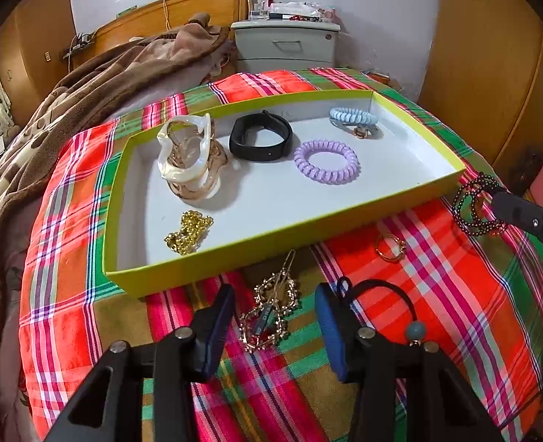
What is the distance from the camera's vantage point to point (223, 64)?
28.64 inches

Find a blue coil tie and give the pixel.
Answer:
(353, 118)

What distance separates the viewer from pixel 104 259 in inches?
3.86

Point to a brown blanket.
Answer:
[74, 97]

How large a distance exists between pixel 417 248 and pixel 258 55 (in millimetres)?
889

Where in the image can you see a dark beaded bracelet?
(476, 205)

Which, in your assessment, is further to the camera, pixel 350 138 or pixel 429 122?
pixel 429 122

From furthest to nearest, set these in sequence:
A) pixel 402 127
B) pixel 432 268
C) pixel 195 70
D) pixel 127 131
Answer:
1. pixel 195 70
2. pixel 127 131
3. pixel 402 127
4. pixel 432 268

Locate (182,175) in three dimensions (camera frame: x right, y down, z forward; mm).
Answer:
(-56, -29, 133)

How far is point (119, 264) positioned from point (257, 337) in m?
0.091

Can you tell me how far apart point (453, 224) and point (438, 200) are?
0.026 meters

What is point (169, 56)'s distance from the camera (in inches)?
26.20

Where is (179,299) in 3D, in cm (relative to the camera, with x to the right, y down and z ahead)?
(-5.5, 4.6, 12.1)

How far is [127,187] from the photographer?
0.507 feet

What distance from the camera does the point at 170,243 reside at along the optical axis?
136 mm

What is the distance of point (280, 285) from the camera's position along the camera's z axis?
0.126 meters

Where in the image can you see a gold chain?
(188, 230)

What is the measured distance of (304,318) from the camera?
0.115m

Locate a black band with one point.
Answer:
(259, 140)

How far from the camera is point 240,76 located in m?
0.302

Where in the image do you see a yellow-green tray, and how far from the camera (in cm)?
(295,242), 12.6 cm

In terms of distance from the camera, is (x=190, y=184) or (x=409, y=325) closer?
(x=409, y=325)

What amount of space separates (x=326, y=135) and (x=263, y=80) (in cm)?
16.6
